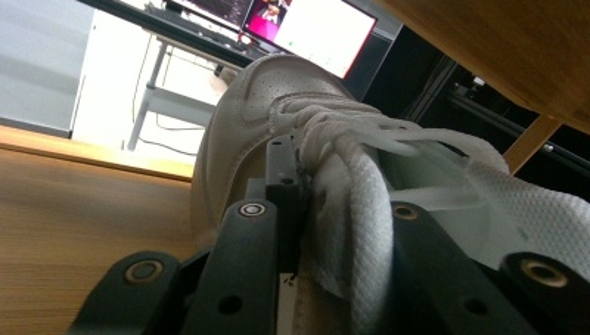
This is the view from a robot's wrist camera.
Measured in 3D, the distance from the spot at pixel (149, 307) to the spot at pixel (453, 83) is 147.8 cm.
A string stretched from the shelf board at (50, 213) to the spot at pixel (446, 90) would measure 143.4 cm.
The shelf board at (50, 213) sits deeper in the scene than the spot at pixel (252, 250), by 9.8 cm.
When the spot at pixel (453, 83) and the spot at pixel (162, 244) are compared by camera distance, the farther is the spot at pixel (453, 83).
